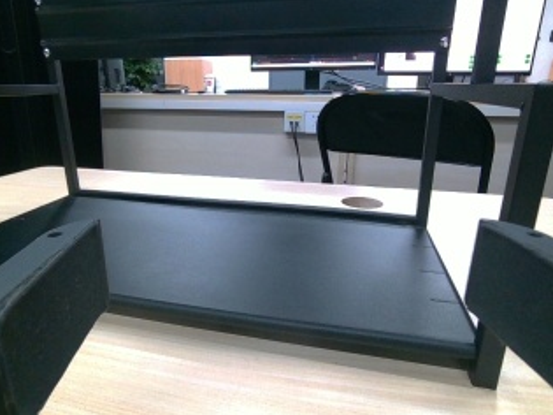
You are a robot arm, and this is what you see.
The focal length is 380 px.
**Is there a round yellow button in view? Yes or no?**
no

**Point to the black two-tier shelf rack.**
257,268

